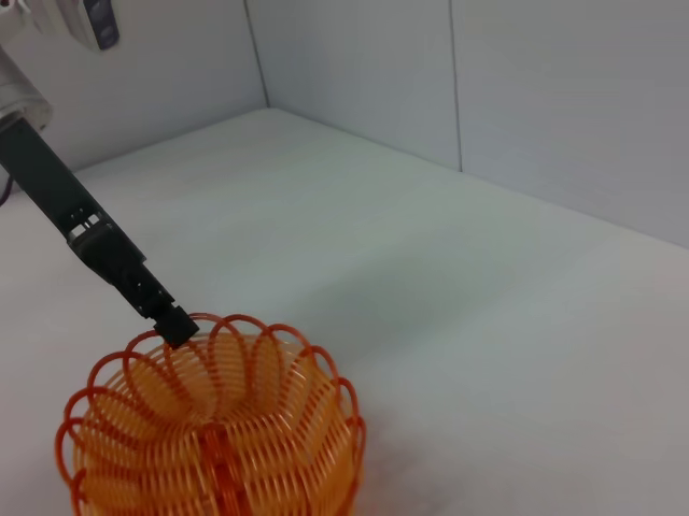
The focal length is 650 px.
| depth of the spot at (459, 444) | 13.1 inches |
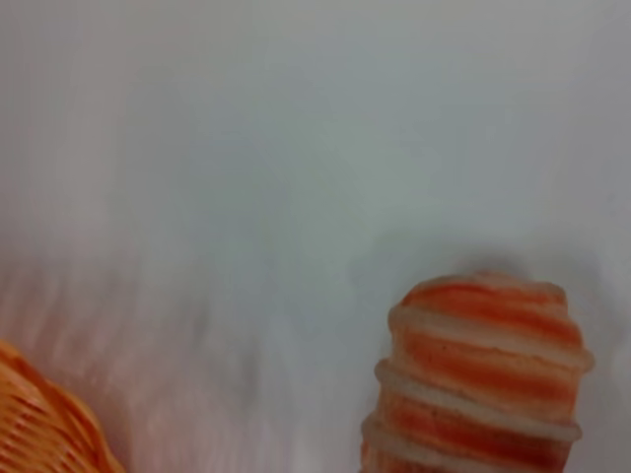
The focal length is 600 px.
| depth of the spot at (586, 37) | 8.4 inches |
